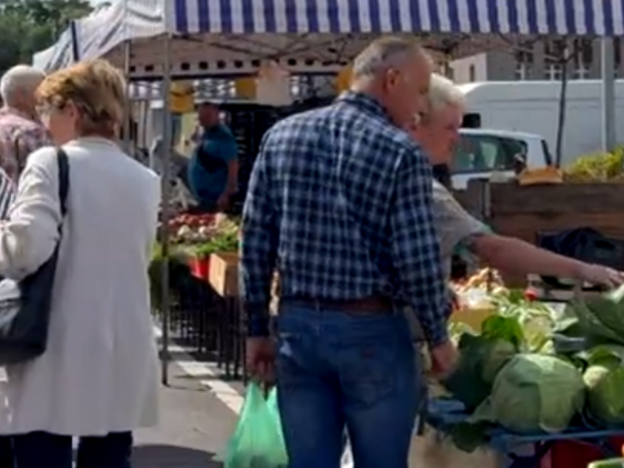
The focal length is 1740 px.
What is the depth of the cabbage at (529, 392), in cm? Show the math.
Endpoints: (478, 407), (583, 406)
Physical size ≈ 33.0 cm
Apparent size = √((583 − 478)² + (407 − 406)²) = 105 px
Depth = focal length × physical size ÷ apparent size = 1740 × 33.0 ÷ 105 = 546.9 cm
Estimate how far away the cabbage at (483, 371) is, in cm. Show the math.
Endpoints: (513, 342), (467, 408)
Physical size ≈ 27.0 cm
Apparent size = √((513 − 467)² + (408 − 342)²) = 80 px
Depth = focal length × physical size ÷ apparent size = 1740 × 27.0 ÷ 80 = 587.2 cm
